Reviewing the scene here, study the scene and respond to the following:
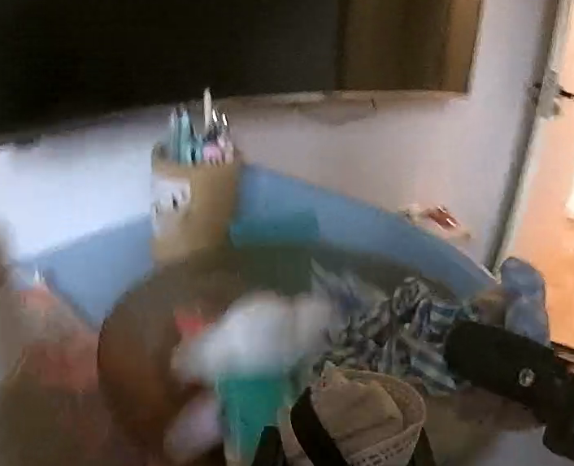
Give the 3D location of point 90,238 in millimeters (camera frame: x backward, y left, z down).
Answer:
(-577, 239, 1)

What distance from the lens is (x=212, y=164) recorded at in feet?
1.567

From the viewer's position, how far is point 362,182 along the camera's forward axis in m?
1.024

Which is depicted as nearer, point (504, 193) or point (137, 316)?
point (137, 316)

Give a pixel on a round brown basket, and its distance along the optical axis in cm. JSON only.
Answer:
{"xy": [127, 340], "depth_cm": 30.2}

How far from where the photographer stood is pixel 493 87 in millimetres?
1330

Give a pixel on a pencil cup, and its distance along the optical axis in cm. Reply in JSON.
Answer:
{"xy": [192, 193], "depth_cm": 47.6}

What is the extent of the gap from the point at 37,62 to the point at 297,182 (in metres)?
0.308

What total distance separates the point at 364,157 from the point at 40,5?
73.4 cm

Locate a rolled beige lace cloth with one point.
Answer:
[358,421]

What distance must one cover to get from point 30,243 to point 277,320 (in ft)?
1.288

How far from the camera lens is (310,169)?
883 mm

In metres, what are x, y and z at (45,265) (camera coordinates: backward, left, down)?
(-0.511, 0.270, 0.027)

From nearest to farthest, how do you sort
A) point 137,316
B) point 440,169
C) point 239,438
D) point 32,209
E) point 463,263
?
point 239,438, point 137,316, point 463,263, point 32,209, point 440,169

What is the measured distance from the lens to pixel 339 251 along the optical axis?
1.413ft

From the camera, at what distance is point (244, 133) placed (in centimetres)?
73.3

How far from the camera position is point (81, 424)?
0.995ft

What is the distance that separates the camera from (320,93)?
0.667 m

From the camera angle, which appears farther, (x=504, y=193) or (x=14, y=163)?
(x=504, y=193)

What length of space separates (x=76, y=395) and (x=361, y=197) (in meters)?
0.806
